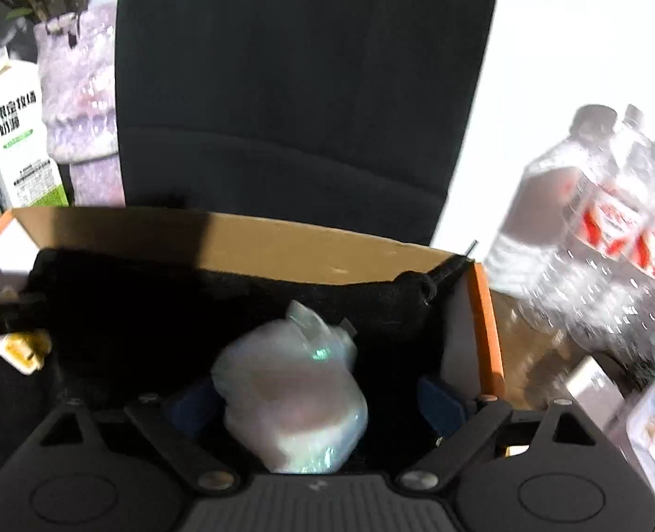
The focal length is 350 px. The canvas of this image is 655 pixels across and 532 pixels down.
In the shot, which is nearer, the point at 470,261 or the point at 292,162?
the point at 470,261

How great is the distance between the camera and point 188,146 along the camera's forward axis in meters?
0.222

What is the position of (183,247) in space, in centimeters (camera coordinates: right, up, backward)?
(-8.1, 1.1, -18.5)

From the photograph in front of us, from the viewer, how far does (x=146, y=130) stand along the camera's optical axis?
8.75 inches

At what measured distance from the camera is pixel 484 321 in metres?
0.141

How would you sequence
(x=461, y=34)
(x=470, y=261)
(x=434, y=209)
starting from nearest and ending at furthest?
(x=461, y=34) → (x=470, y=261) → (x=434, y=209)

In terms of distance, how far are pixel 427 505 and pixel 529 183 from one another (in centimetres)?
29.4

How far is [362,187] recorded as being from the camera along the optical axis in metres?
0.199

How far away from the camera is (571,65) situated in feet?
0.609

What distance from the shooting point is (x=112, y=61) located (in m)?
0.213

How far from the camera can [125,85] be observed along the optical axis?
0.665 feet

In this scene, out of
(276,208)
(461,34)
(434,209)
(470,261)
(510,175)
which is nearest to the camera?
(461,34)

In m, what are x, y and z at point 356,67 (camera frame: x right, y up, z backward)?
(0.015, 0.105, -0.161)

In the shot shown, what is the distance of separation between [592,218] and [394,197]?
0.555 ft

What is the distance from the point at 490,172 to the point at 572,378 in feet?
0.606

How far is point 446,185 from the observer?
17.8cm

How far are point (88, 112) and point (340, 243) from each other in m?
0.254

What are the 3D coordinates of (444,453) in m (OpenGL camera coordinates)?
(0.024, -0.038, -0.061)

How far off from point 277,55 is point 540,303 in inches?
13.03

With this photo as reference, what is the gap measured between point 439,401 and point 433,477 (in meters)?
0.060

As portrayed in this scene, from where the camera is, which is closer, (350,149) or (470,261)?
(470,261)

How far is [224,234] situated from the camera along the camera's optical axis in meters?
0.177

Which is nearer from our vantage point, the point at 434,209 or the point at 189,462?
the point at 189,462
